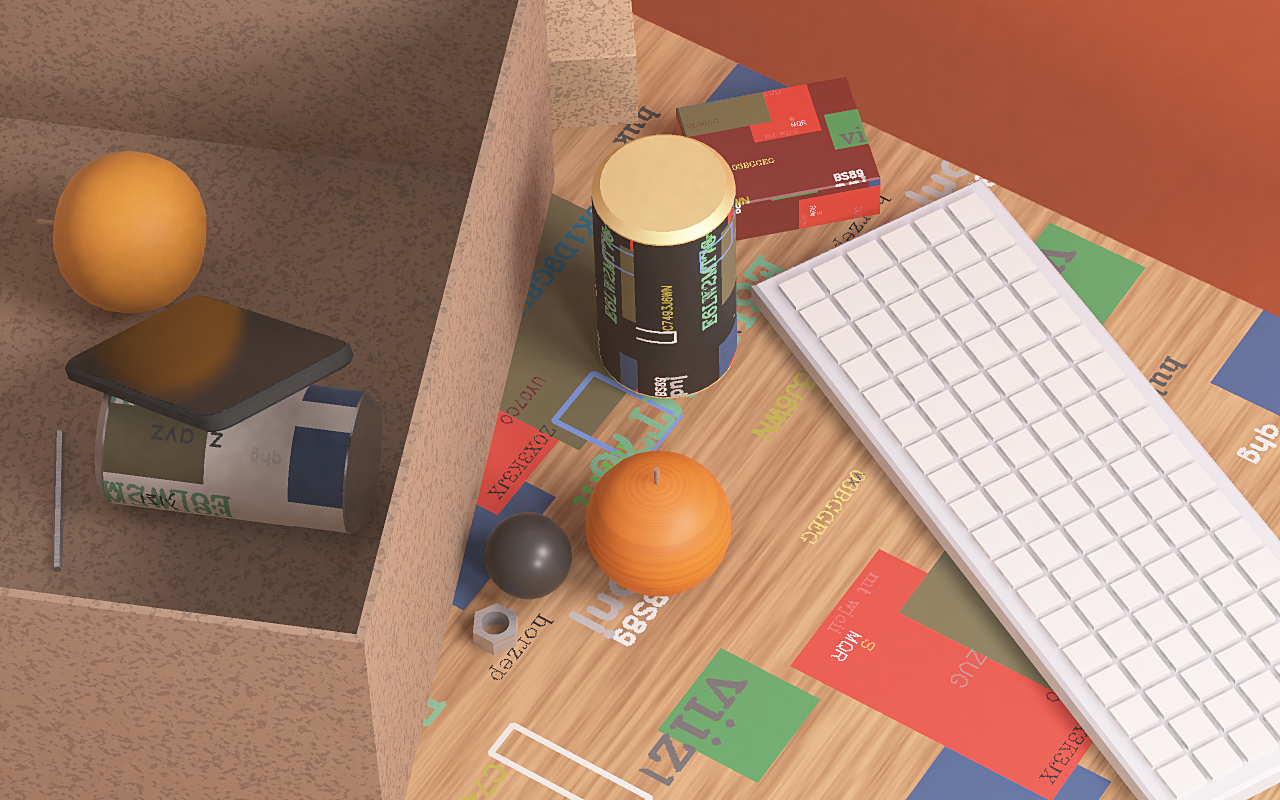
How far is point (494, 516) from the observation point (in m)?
2.33

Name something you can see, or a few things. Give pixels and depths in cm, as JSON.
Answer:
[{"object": "box", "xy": [790, 155], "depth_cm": 242.7}]

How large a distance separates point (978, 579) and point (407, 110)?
1.225ft

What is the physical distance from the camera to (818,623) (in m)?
2.29

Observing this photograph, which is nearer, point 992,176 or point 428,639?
point 428,639

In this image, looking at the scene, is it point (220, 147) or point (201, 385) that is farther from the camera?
point (220, 147)

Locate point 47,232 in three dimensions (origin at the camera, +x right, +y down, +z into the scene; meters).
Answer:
(-0.288, -0.081, 2.440)

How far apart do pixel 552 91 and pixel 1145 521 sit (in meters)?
0.38

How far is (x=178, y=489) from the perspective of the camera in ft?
7.53

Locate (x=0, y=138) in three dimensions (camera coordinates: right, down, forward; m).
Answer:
(-0.316, -0.129, 2.478)

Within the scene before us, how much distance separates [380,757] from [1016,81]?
0.83 m

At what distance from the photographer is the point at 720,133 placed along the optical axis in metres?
2.44

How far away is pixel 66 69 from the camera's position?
2.45 meters

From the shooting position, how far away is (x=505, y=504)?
7.667ft

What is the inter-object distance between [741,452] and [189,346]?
0.27 m

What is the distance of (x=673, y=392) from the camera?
2.36 m

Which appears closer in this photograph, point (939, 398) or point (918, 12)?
point (939, 398)

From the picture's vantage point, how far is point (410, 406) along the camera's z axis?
2.37 metres
